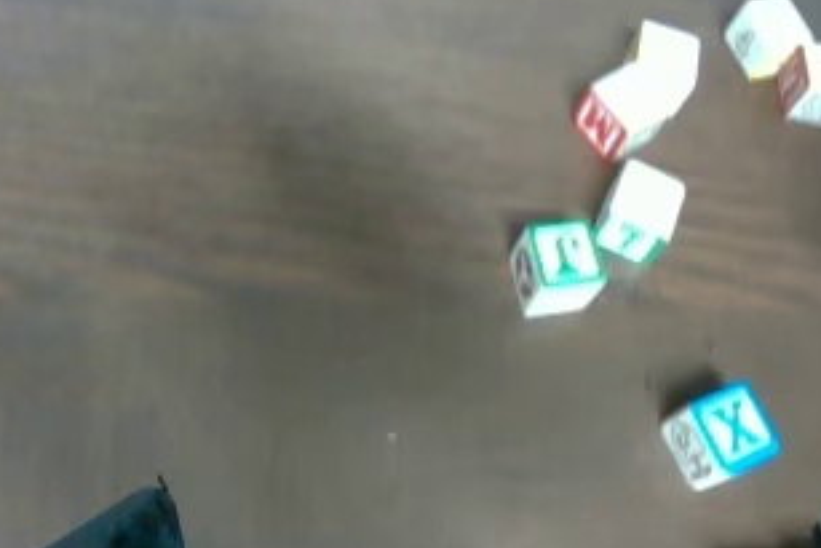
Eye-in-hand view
Sliding the green-faced cube near (x=557, y=260) over to the wooden cube near (x=766, y=30) would move it in the image in this vertical direction: up.
In the photo, the wooden cube near (x=766, y=30) appears, relative to the green-faced cube near (x=557, y=260), more to the right.
camera-frame move from the block near (x=645, y=199) to the green-faced cube near (x=557, y=260): 0.041 m left, 0.026 m down and 0.024 m back
